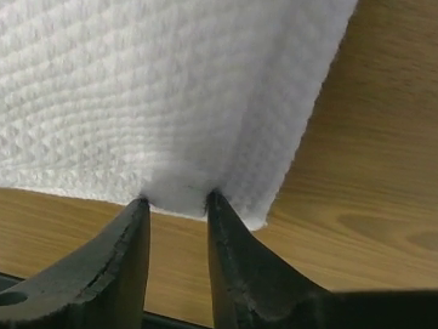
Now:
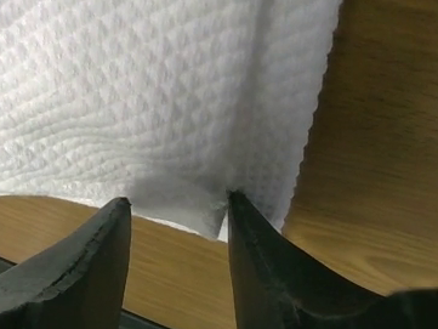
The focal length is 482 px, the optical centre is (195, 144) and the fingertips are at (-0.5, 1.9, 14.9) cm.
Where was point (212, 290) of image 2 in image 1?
[168, 262]
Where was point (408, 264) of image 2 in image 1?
[382, 218]
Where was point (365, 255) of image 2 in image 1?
[340, 214]
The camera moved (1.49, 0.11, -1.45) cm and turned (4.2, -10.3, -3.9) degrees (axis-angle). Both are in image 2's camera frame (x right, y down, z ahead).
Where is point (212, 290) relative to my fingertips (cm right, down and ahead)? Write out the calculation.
Match in image 1: (168, 262)
Lens distortion: small
Corrected for the turn = (168, 262) rotated by (-4.2, 10.3, 3.9) degrees = (246, 302)
Disparity in x = 246 - 212 = 34 px
Pixels from centre = 246 - 195 = 51 px
Depth = (focal length * move right - pixels from centre * move ahead) / disparity = (482 * 1.49 - 51 * (-1.45)) / 34 = (718.18 - (-73.95)) / 34 = 792.13 / 34 = 23.3 cm
Right of the camera = (x - centre x) * depth / focal length = (212 - 195) * 23.3 / 482 = 0.8 cm
Down from the camera = (y - centre y) * depth / focal length = (290 - 144) * 23.3 / 482 = 7.1 cm
From the fingertips = (right, down, depth) - fingertips = (0.8, 7.1, 23.3) - (-0.5, 1.9, 14.9) = (1.3, 5.2, 8.4) cm
Between the fingers? no
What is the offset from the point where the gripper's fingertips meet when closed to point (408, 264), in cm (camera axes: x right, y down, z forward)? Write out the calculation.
Match in image 1: (382, 218)
Lens distortion: small
Corrected for the turn = (382, 218) rotated by (-4.2, 10.3, 3.9) degrees = (487, 281)
Disparity in x = 487 - 408 = 79 px
Pixels from centre = 487 - 195 = 292 px
Depth = (focal length * move right - pixels from centre * move ahead) / disparity = (482 * 1.49 - 292 * (-1.45)) / 79 = (718.18 - (-423.4)) / 79 = 1141.58 / 79 = 14.5 cm
Right of the camera = (x - centre x) * depth / focal length = (408 - 195) * 14.5 / 482 = 6.4 cm
Down from the camera = (y - centre y) * depth / focal length = (264 - 144) * 14.5 / 482 = 3.6 cm
From the fingertips = (right, down, depth) - fingertips = (6.4, 3.6, 14.5) - (-0.5, 1.9, 14.9) = (6.9, 1.7, -0.4) cm
Between the fingers? no
